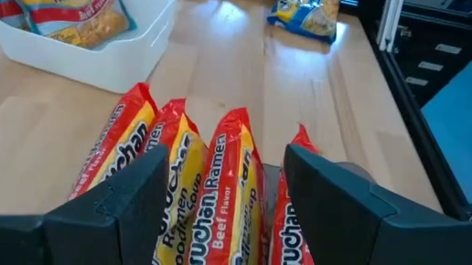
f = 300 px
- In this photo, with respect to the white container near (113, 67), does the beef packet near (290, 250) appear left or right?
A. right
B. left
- A
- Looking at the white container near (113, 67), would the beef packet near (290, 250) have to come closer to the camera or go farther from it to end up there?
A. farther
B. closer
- A
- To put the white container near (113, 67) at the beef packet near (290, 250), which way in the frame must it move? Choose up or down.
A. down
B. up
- A
